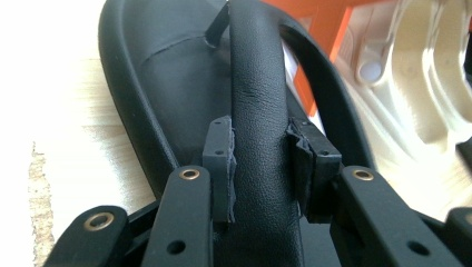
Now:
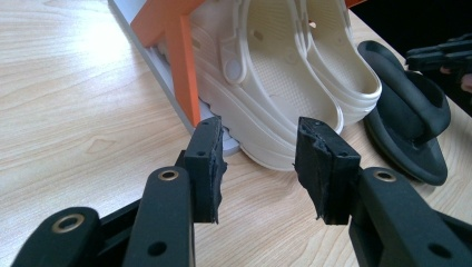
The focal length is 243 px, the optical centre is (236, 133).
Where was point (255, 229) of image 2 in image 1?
hidden
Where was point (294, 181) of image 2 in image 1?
hidden
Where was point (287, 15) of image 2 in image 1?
[423, 27]
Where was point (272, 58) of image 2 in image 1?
hidden
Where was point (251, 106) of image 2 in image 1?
[377, 110]
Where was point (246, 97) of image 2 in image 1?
[374, 100]
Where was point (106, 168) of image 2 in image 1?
hidden
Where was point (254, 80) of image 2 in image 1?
[388, 86]
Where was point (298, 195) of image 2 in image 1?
hidden
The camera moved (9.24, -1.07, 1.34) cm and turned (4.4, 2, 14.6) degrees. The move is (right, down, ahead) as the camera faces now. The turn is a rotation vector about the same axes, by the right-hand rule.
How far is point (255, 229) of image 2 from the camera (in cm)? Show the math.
In image 1: hidden, so can't triangulate
Estimated depth ≈ 19.5 cm
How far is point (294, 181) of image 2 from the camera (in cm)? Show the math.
In image 1: hidden, so can't triangulate
Estimated depth ≈ 23.4 cm
